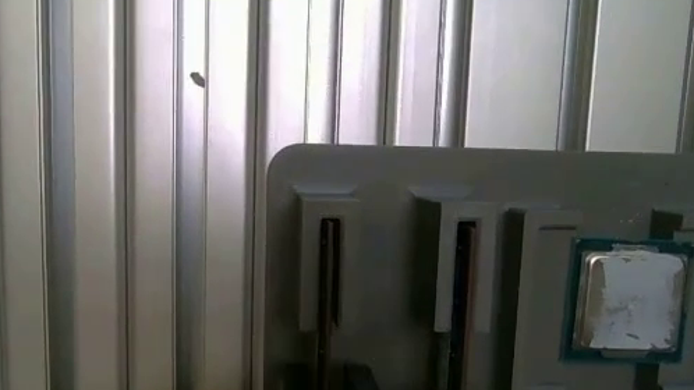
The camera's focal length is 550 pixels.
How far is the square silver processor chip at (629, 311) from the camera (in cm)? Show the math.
True size: about 3.1 cm
Endpoints: (625, 352), (636, 248)
Size in pixels = sqrt((636 - 625)^2 + (352 - 248)^2) = 105 px
Depth = focal length * true size / size in pixels = 550 * 3.1 / 105 = 16.2 cm
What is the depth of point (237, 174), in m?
0.169
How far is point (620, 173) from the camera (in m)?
0.165
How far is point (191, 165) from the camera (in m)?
0.168
